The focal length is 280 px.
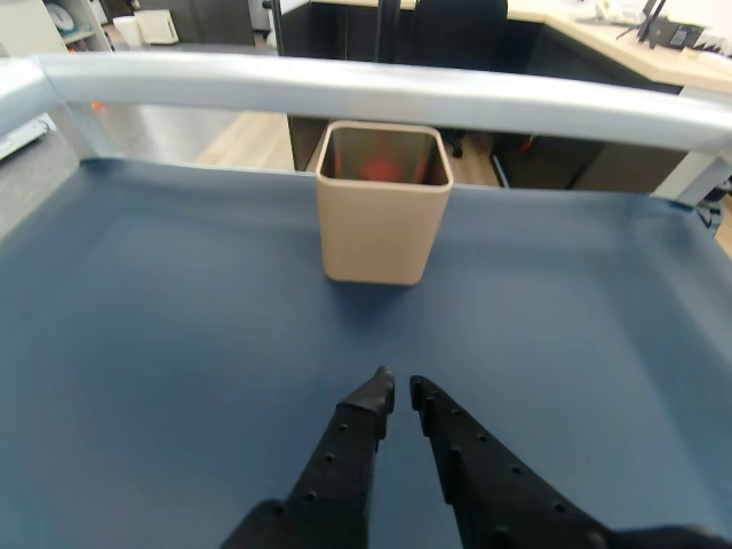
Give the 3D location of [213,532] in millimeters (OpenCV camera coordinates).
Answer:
(-71, 126, 136)

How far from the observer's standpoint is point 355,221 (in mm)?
178

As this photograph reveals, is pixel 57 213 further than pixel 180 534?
Yes

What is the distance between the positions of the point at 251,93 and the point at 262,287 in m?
0.164

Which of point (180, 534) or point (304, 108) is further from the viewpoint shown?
point (304, 108)

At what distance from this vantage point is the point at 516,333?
0.671ft

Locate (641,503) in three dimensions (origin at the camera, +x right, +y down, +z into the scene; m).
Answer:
(0.155, 0.126, 0.150)

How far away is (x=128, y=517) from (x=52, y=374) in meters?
0.105

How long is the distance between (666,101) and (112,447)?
463 mm

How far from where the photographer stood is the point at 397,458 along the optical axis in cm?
15.8

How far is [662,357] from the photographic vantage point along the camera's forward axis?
0.198m

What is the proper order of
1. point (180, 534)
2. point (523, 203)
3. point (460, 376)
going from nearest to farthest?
point (180, 534) → point (460, 376) → point (523, 203)

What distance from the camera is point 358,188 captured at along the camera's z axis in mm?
159

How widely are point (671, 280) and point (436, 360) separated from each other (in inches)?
8.76

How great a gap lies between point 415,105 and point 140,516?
1.040 ft

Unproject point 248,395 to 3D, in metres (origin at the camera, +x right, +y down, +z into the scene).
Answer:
(-0.068, 0.075, 0.175)

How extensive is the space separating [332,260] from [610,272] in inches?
9.21

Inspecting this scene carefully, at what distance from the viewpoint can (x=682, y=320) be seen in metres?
0.214

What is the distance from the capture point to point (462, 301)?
21.8cm

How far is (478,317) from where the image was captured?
0.211 metres

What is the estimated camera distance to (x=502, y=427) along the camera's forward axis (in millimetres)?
170

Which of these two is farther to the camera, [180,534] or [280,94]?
[280,94]

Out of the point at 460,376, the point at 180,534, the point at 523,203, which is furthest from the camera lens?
the point at 523,203
